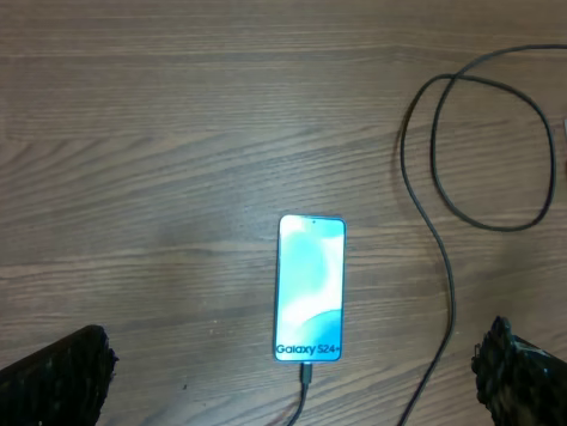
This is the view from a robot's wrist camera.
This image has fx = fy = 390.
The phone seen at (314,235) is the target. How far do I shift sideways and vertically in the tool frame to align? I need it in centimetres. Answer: Right 1.3 cm, down 14.4 cm
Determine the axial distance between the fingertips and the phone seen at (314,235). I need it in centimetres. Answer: Roughly 30.9 cm
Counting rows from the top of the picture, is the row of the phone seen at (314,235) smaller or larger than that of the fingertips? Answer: Smaller
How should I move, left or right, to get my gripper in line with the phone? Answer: Right
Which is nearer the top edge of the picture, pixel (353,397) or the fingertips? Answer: The fingertips
